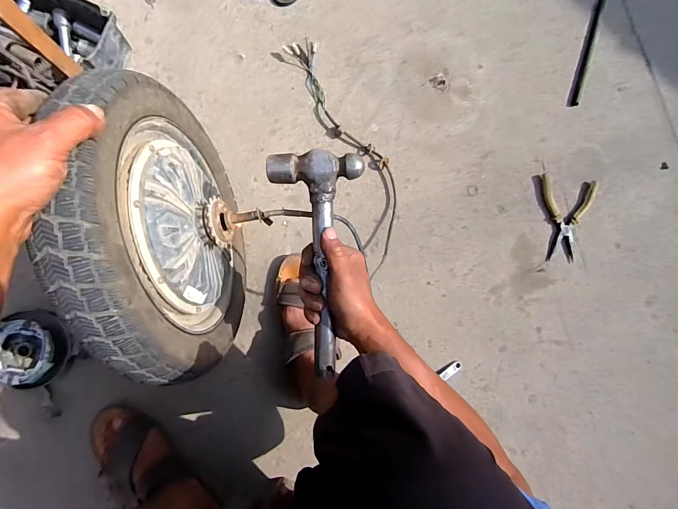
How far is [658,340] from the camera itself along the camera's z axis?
64.7 cm

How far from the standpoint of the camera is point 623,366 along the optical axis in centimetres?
66.3

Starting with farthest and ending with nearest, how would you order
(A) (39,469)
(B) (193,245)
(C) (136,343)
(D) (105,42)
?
(A) (39,469) → (D) (105,42) → (B) (193,245) → (C) (136,343)

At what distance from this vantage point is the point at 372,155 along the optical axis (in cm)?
63.1

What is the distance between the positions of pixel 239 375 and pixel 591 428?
0.674 metres

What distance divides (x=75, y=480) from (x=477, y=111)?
36.68 inches

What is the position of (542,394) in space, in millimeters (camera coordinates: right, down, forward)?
(383, 266, 665)

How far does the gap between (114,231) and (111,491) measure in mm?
529

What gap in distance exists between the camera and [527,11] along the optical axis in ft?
2.142

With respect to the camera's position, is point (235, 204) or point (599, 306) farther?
point (599, 306)

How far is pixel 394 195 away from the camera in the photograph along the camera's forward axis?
0.639 meters

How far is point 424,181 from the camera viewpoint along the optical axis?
652 millimetres

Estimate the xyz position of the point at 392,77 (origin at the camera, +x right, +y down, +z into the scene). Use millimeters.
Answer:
(99, -329, 641)

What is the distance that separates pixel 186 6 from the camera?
569 mm

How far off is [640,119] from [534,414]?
1.868 feet

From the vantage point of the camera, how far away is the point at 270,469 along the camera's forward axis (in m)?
0.611

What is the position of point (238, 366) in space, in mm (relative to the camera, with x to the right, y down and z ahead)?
(-178, 198, 604)

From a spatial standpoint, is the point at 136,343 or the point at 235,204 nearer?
the point at 136,343

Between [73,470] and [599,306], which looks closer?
[73,470]

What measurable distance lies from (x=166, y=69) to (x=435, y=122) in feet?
1.585

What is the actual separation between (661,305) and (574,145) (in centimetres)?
32.3

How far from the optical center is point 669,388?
25.81 inches

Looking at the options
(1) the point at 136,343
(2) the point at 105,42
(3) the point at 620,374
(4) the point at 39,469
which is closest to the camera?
(1) the point at 136,343
